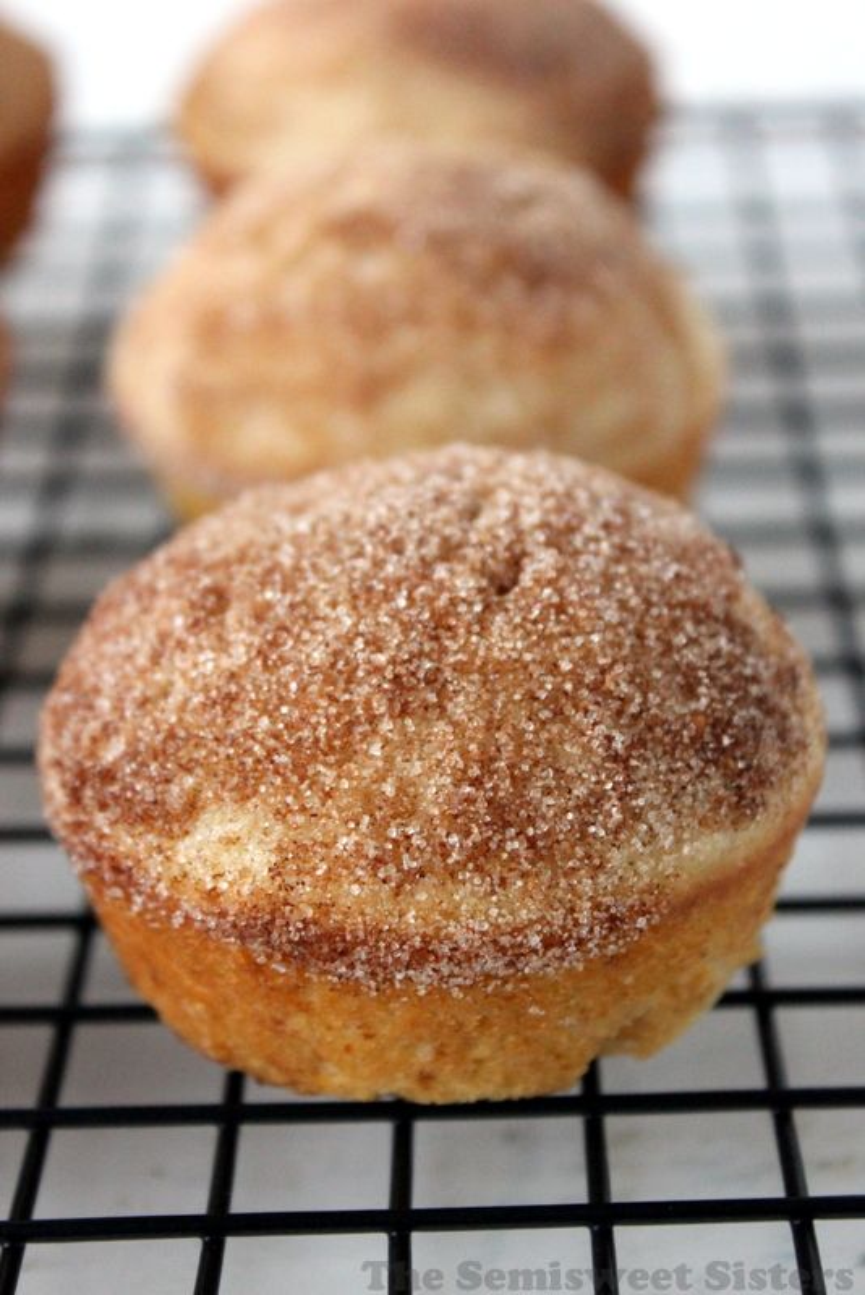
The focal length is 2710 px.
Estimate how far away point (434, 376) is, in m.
0.325
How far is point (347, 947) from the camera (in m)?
0.246
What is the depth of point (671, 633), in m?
0.259
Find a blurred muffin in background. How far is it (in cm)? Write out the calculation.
Pixel: (415, 329)
Edge pixels: (114, 343), (707, 319)
Apparent span = √((707 - 114)² + (343 - 319)²) = 593 px
Physical span ≈ 7.3 cm
Distance = focal length × physical span / apparent span = 2710 × 7.3 / 593 = 33.4 cm
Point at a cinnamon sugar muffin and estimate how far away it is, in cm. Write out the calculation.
Pixel: (436, 771)
Edge pixels: (47, 810), (818, 738)
Apparent span = √((818 - 47)² + (810 - 738)²) = 774 px
Physical span ≈ 7.3 cm
Distance = focal length × physical span / apparent span = 2710 × 7.3 / 774 = 25.6 cm
